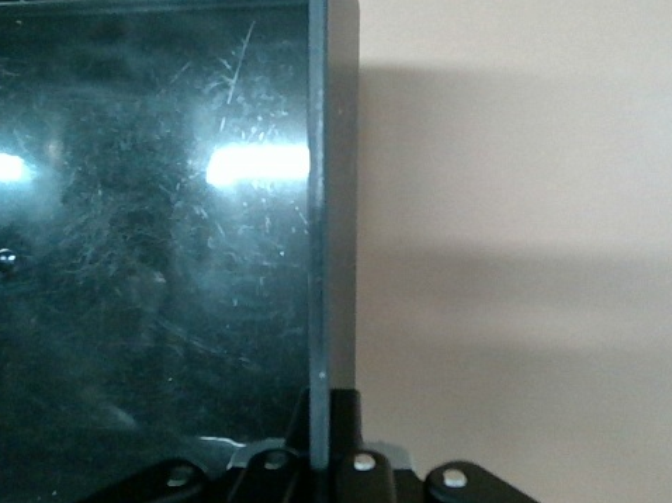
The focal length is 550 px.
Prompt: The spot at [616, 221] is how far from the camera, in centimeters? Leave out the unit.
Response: 32.3

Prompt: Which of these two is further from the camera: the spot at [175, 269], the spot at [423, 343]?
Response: spot at [423, 343]

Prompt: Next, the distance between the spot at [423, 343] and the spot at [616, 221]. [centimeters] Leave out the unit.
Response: 14.1

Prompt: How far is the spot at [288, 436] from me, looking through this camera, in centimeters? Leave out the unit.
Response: 13.6

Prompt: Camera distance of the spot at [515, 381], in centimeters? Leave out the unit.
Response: 34.2

